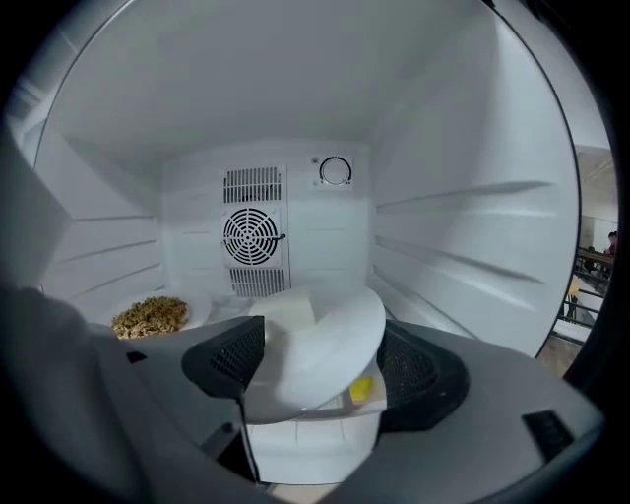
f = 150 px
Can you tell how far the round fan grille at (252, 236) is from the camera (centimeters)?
It's 19.2cm away.
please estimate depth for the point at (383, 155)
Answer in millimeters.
Maybe 149mm.
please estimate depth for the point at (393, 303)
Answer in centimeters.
Looks like 14.6cm.
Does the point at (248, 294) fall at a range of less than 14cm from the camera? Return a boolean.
False
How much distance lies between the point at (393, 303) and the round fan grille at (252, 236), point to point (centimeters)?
Approximately 19.2cm.
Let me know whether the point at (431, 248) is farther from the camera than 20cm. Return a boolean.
False
